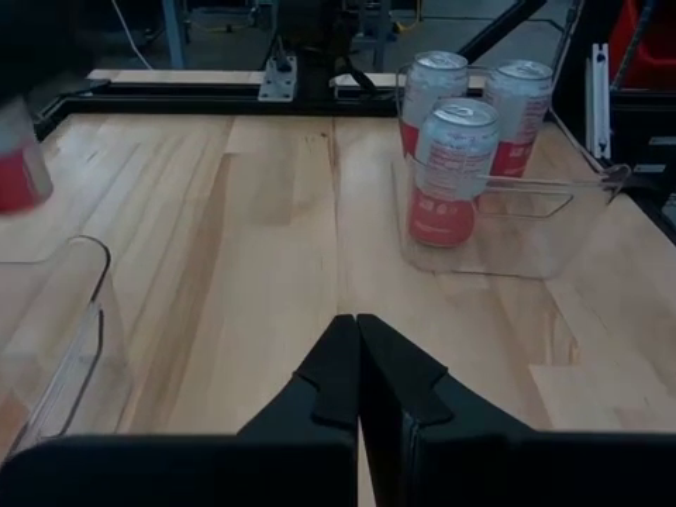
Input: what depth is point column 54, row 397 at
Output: About 12 inches.
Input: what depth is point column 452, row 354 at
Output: About 14 inches.
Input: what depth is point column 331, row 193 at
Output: About 20 inches.
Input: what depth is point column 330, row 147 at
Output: About 24 inches.
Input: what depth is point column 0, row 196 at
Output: About 14 inches.
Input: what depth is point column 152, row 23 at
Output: About 105 inches.
